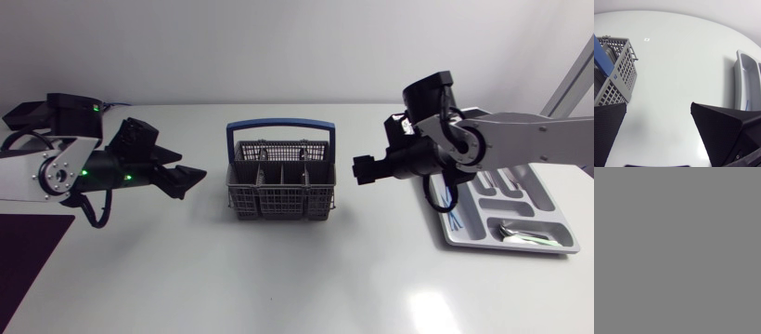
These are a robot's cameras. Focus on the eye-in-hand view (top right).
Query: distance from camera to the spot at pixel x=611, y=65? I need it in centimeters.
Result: Its depth is about 12.1 cm.
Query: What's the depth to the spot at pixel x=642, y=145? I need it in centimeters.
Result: About 18.4 cm.
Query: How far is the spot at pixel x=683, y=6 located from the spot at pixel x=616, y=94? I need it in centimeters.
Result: Approximately 52.7 cm.
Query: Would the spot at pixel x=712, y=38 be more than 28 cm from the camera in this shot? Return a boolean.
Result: true
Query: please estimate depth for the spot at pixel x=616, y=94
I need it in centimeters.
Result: 15.9 cm from the camera.
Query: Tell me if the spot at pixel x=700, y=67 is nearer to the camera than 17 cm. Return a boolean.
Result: false
